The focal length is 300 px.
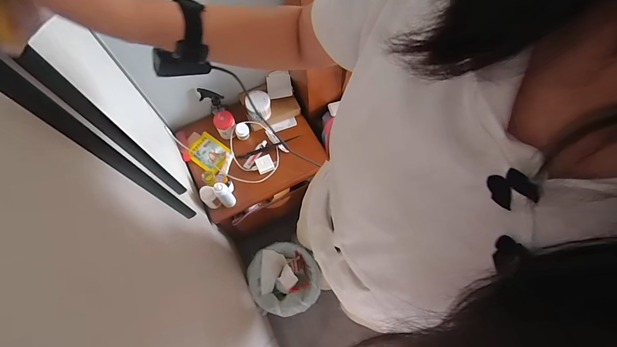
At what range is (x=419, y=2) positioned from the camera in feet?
0.730

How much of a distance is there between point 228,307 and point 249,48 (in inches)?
27.70

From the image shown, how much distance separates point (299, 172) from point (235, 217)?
275mm

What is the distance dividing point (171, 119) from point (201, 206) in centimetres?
33.2

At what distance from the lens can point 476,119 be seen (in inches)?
6.96

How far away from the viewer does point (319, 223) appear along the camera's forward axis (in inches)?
18.63

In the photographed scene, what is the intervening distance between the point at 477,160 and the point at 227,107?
1065 mm

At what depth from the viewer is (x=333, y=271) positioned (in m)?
0.470

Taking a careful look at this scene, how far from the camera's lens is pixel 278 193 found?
1068 millimetres

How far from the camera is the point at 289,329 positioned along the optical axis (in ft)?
4.671

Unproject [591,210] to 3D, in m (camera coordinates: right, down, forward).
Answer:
(0.130, 0.017, 0.139)

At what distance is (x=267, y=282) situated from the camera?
3.877 feet

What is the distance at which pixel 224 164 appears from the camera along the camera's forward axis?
107.4cm

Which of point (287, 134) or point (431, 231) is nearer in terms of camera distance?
point (431, 231)

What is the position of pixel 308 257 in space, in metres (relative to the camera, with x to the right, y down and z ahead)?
(0.001, 0.327, 1.171)

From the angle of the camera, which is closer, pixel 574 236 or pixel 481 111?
pixel 574 236

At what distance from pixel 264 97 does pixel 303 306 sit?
0.760 meters

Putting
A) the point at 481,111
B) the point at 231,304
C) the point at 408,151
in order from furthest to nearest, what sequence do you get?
the point at 231,304 > the point at 408,151 > the point at 481,111

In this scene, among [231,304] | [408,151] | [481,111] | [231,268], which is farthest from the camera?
[231,268]

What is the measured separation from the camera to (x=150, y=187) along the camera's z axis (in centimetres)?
55.4

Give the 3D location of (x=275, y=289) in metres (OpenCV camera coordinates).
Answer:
(-0.132, 0.467, 1.213)

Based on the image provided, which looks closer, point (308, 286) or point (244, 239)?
point (308, 286)

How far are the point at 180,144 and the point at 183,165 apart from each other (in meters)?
0.080
